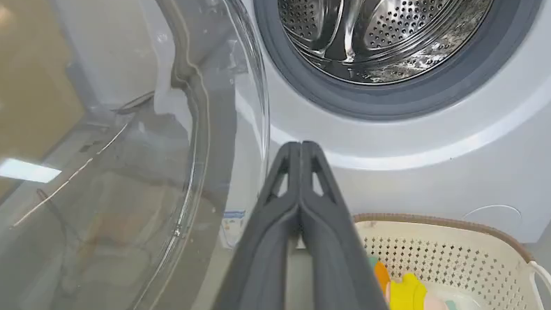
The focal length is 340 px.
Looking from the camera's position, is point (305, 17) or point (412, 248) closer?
point (412, 248)

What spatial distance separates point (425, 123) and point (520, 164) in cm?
16.6

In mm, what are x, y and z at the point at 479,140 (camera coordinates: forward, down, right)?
(476, -20, 300)

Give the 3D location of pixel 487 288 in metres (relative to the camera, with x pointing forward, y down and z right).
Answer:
(0.546, 0.224, 0.351)

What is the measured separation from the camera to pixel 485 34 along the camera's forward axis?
41.0 centimetres

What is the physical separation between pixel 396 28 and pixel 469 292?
21.94 inches

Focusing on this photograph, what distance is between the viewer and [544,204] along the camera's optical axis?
53.6 cm

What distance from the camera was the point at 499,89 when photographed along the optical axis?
43.4cm

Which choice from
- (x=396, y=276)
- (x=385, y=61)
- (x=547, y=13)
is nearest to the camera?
(x=547, y=13)

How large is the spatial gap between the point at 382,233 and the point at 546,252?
0.356 metres

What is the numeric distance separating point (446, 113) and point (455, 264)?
27.3 centimetres

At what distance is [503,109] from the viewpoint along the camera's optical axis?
0.451m

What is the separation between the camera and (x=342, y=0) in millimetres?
739

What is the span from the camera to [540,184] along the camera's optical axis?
50.9 cm

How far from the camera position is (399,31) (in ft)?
2.427

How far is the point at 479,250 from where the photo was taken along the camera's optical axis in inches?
20.90

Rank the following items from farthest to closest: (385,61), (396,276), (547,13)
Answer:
(385,61)
(396,276)
(547,13)

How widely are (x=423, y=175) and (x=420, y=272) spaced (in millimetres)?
193

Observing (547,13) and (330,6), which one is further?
(330,6)

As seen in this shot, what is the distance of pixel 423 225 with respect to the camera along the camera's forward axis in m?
0.546

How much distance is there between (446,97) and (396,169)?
0.436 feet

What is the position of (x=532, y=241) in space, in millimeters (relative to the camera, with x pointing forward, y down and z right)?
(601, 164, 481)
